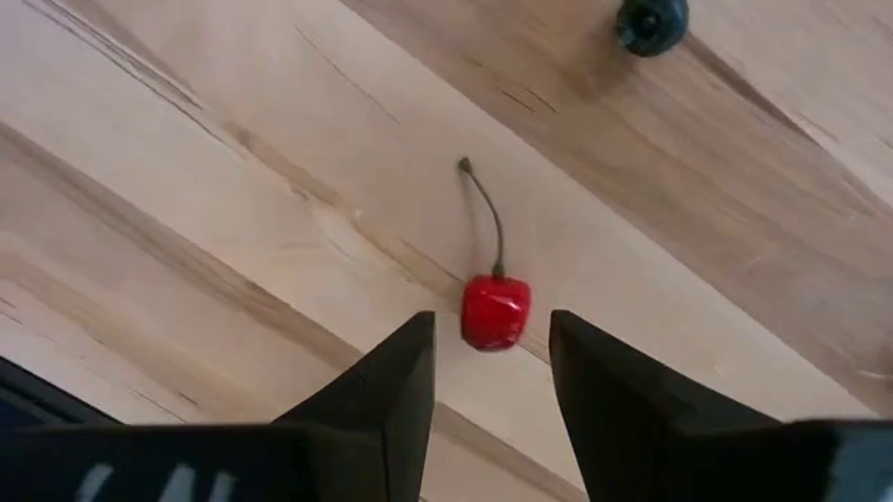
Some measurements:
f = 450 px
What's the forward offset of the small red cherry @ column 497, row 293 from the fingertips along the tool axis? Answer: 21 millimetres
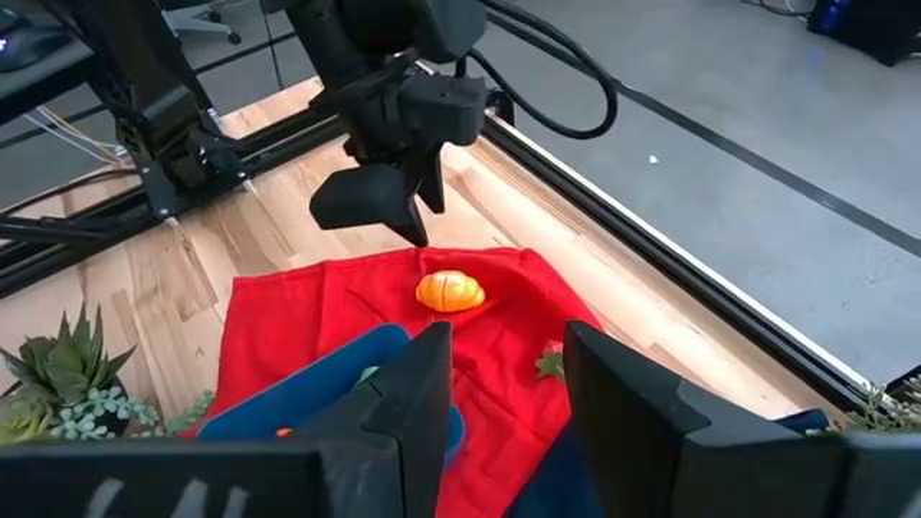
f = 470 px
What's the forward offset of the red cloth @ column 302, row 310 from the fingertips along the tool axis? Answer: 361 millimetres
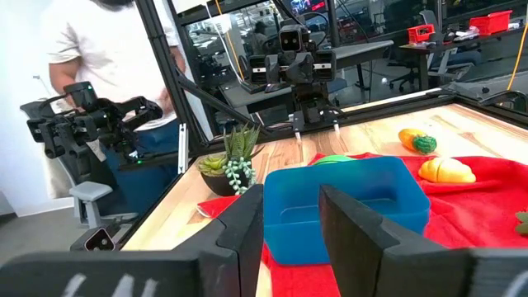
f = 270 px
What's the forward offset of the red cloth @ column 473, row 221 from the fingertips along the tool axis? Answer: 163 millimetres
